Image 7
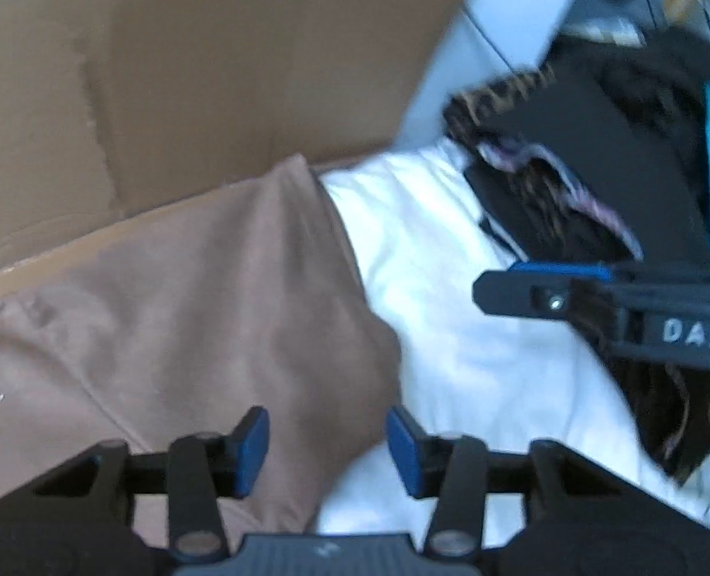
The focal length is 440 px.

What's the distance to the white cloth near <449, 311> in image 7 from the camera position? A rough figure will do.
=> The depth is 268 mm.
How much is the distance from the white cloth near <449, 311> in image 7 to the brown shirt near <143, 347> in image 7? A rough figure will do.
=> Looks like 182 mm.
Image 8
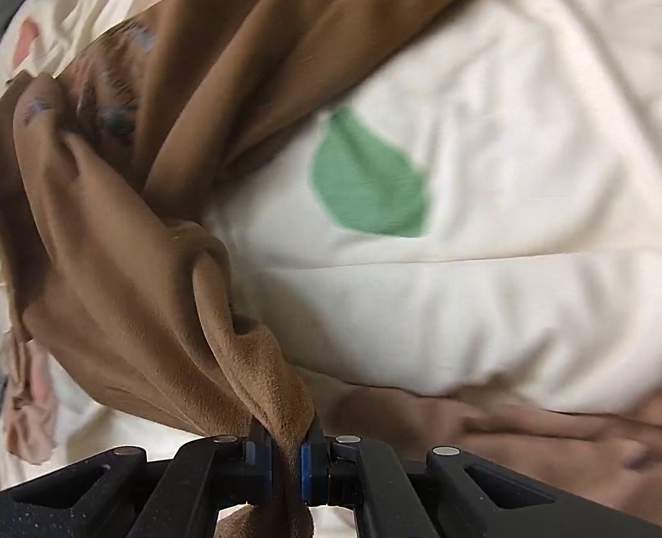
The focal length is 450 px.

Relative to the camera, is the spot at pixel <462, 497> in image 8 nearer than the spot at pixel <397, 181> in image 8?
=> yes
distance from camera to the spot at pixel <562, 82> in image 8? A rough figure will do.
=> About 159 mm from the camera.
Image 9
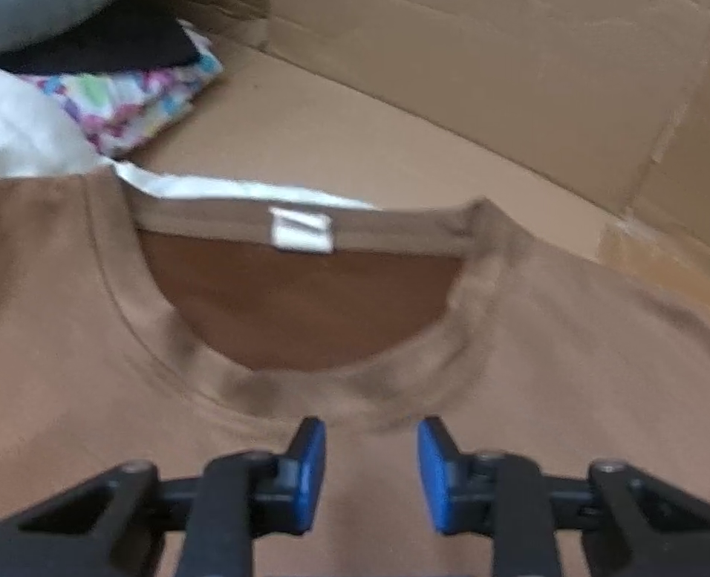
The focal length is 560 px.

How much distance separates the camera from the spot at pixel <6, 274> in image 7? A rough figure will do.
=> Somewhere near 231 mm.
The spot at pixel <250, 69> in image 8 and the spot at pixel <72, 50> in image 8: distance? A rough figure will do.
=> I'd say 356 mm.
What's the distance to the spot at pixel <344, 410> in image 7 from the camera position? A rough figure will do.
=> The spot at pixel <344, 410> in image 7 sits about 210 mm away.
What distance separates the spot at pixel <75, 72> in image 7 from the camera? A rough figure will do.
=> I'd say 166 mm.
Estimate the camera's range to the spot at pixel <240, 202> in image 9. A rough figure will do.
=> Roughly 256 mm from the viewpoint.
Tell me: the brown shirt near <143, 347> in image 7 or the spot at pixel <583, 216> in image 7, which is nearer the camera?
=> The brown shirt near <143, 347> in image 7 is closer.
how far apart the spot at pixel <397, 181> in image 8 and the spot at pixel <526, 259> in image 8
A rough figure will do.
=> Close to 68 mm.
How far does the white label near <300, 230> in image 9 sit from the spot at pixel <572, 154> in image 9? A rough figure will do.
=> Best guess: 188 mm.
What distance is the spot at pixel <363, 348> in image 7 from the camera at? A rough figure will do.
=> Roughly 232 mm.
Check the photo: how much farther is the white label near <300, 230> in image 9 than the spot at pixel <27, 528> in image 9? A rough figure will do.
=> by 179 mm
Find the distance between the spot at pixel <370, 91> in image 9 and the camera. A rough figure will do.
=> Looks like 380 mm.
